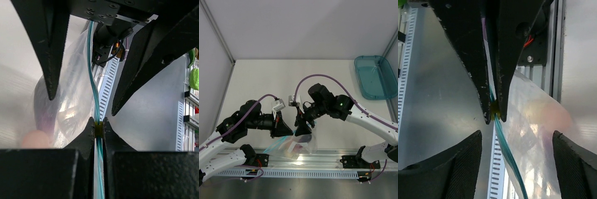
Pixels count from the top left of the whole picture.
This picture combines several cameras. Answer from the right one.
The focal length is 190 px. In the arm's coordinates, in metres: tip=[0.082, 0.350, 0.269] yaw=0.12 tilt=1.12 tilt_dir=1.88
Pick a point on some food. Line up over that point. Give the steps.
Food: pixel (551, 115)
Going straight down, the gripper lands at: (563, 144)
Gap right in the picture ≈ -0.022 m
Gap up in the picture ≈ 0.063 m
Picture right, in the arm's axes = (cos(yaw), sin(yaw)) = (cos(0.12), sin(0.12)) = (0.993, 0.120)
Picture up, in the arm's axes = (-sin(yaw), cos(yaw)) = (-0.120, 0.993)
Move = gap right × picture right + gap up × picture up = -0.022 × (0.993, 0.120) + 0.063 × (-0.120, 0.993) = (-0.029, 0.060) m
Target = tip + move = (0.082, 0.350) + (-0.029, 0.060) = (0.053, 0.410) m
Distance to move = √((-0.029)² + 0.060²) = 0.067 m
Lined up before the move (within 0.02 m)? 0.067 ≥ 0.02, so no
